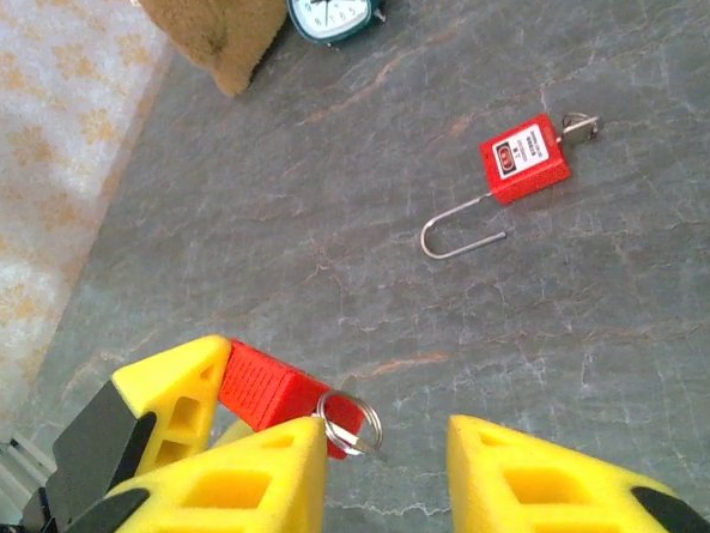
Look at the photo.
Moving right, would the dark green alarm clock be retreating from the gripper? Answer in JSON.
=> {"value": false}
Tell me: which way should the gripper move sideways to avoid the lock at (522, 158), left or right? Answer in JSON.
=> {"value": "left"}
Using the dark green alarm clock as the anchor, which vertical direction in the image is the lock? Answer up or down. Answer in JSON.
=> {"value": "down"}
With respect to the camera, is the dark green alarm clock moved farther or closer when it's brought to the lock? Answer in JSON.
=> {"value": "closer"}
